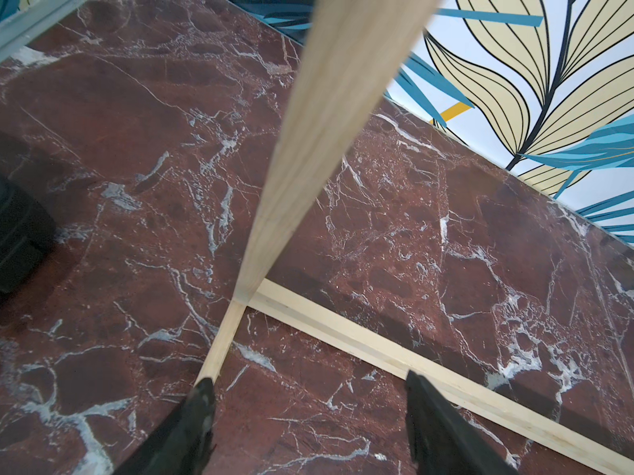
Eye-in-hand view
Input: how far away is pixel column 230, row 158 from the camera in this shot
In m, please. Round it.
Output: Along the camera's viewing axis, pixel column 230, row 158 is 0.27 metres out.
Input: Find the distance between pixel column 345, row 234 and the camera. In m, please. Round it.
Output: The distance between the lens and pixel column 345, row 234 is 0.29 metres.
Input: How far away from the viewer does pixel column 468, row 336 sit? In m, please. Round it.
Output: The image puts pixel column 468, row 336 at a depth of 0.30 metres.
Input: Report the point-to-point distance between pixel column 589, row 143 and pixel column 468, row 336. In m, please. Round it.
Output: The vector from pixel column 589, row 143 to pixel column 468, row 336 has a length of 0.35 metres.
